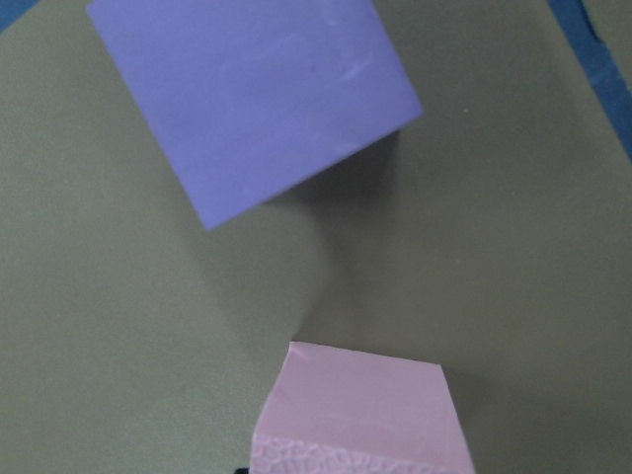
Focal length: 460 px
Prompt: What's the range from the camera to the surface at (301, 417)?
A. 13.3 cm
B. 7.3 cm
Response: A

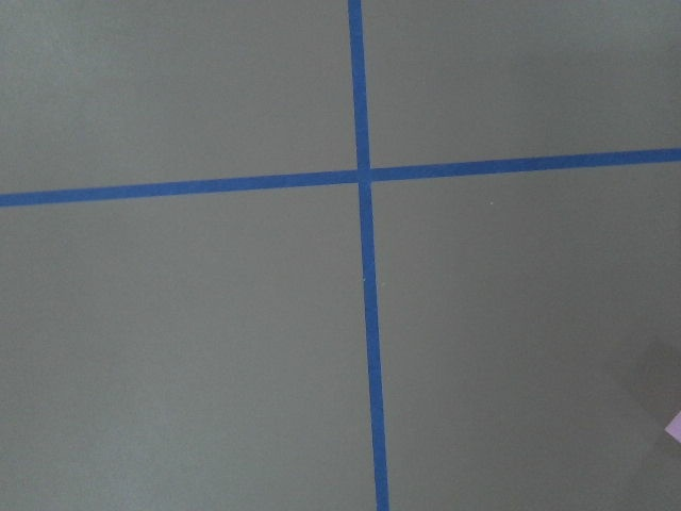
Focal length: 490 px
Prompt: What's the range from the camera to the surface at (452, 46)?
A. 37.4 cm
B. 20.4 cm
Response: A

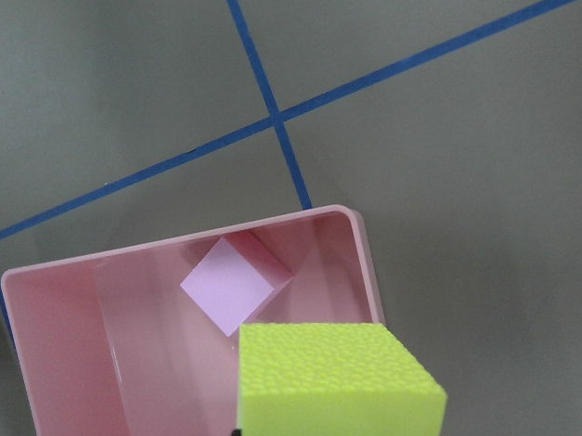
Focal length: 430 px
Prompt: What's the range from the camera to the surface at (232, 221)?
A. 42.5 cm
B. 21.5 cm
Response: A

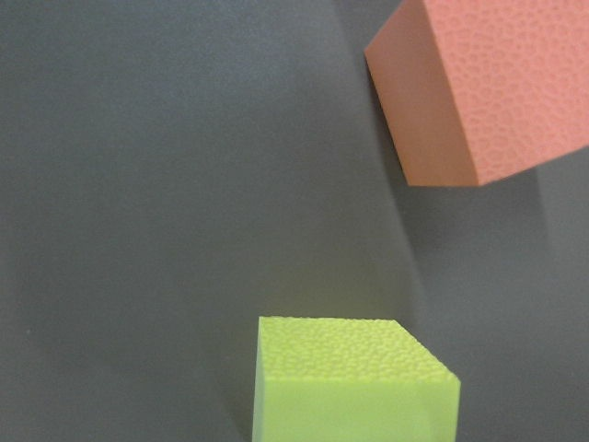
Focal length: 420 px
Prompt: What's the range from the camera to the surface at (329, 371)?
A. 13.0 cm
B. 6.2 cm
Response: A

